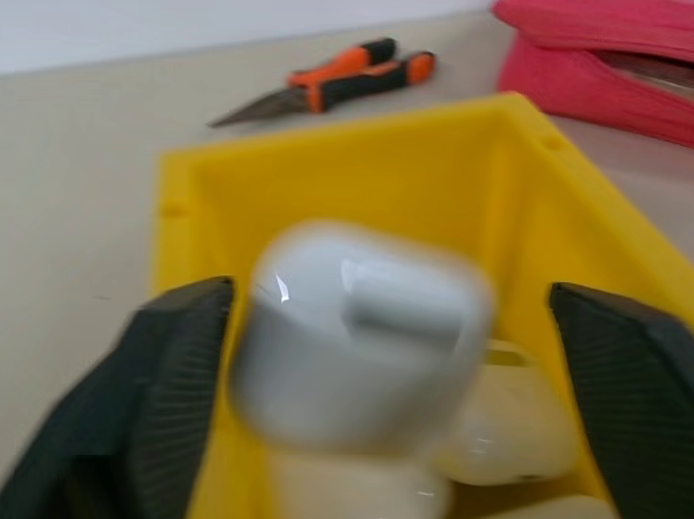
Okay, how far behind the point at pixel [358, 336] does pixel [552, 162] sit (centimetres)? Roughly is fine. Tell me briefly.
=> Roughly 7 cm farther from the camera.
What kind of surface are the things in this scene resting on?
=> A plain, light-coloured tabletop
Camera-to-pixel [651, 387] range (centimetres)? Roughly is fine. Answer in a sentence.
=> It's 7 cm away.
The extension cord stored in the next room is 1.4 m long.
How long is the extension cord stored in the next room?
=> The extension cord is 1.4 m long.
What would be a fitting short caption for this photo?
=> Gripper over a yellow bin
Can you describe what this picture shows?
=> Two dark gripper fingers are on either side of a glossy white object above a yellow bin holding other pale objects, with orange-and-black pliers and a red pouch behind it.
